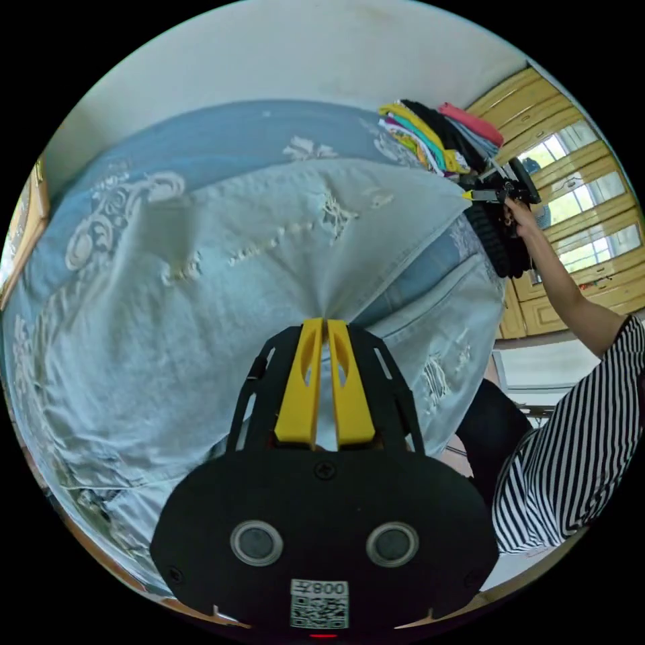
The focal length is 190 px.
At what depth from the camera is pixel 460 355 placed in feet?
1.273

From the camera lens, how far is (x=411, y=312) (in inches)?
13.70

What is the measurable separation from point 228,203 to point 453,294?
540 mm

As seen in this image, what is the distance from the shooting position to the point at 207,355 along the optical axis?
8.51 inches

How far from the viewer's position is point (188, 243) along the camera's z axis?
22.7 cm

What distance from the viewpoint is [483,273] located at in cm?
53.3

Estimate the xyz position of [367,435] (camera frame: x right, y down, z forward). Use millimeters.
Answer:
(16, 39, 62)

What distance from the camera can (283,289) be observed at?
10.63 inches

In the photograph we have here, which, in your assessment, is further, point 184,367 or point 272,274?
point 272,274

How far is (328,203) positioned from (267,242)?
158 mm

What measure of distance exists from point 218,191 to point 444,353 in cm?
55.9

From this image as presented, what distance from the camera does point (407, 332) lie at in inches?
13.17

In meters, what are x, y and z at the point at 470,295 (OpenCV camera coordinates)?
(0.430, -0.097, 0.451)

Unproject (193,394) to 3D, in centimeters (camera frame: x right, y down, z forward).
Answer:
(-16.7, 8.5, 19.8)

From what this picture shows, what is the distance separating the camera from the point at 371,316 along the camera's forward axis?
0.321m

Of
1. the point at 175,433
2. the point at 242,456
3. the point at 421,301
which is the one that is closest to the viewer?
the point at 242,456

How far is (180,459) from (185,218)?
35.7 centimetres

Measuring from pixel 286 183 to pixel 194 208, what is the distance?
182 mm

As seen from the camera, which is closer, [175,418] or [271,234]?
[175,418]

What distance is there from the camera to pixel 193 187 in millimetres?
236

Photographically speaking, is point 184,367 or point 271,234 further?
point 271,234

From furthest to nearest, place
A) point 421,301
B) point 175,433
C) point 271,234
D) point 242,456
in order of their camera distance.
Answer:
1. point 421,301
2. point 271,234
3. point 175,433
4. point 242,456

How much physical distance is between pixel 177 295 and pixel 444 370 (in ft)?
1.677
